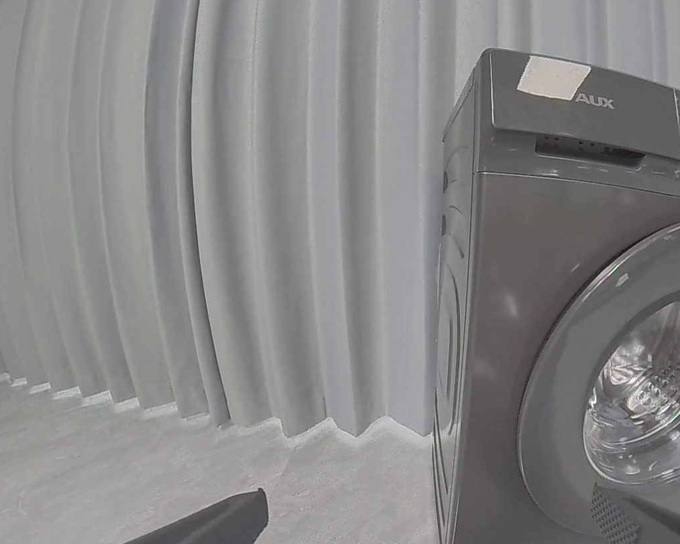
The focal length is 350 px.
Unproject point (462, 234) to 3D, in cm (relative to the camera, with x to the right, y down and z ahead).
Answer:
(14.2, -4.7, 39.2)

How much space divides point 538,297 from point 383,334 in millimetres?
646

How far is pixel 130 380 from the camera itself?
1203 mm

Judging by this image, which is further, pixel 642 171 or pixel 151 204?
pixel 151 204

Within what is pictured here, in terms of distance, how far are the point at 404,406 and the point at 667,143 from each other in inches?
35.35

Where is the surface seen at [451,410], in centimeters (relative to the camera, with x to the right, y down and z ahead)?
(15.6, 20.1, 45.5)

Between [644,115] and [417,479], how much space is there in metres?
0.900

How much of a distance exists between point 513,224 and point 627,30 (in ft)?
2.873

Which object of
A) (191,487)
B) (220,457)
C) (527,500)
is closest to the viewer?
(527,500)

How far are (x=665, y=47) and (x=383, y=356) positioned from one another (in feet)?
3.842

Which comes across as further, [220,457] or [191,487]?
[220,457]

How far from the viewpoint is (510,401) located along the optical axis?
1.114 feet

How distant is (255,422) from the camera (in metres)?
1.074

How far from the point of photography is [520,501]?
0.364 m

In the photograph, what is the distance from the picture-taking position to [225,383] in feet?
3.410

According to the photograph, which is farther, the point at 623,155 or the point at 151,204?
the point at 151,204

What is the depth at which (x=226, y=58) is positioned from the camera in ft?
2.870

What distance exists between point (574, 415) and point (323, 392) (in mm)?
832

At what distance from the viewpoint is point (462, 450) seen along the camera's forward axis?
0.370 m

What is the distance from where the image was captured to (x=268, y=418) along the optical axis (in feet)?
3.565

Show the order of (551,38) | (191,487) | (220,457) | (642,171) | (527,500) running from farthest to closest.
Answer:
(220,457) → (191,487) → (551,38) → (527,500) → (642,171)

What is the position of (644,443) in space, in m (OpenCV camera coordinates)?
(0.475, 0.266, 0.367)

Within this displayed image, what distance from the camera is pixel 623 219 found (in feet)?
0.911
